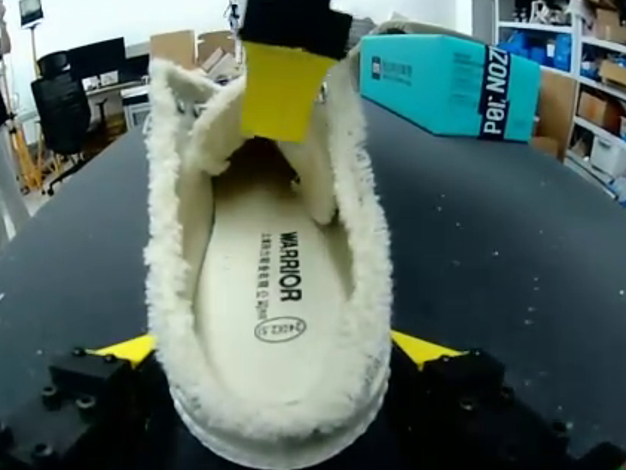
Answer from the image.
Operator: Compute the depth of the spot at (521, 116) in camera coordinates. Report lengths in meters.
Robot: 0.41
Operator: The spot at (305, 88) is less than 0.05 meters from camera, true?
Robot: no
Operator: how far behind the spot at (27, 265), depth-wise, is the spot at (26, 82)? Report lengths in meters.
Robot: 1.75
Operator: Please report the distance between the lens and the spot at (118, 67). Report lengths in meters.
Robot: 2.34
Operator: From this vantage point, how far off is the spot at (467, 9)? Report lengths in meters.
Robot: 2.72
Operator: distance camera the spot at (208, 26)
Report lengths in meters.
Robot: 2.52
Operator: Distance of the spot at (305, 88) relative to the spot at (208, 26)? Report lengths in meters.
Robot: 3.36
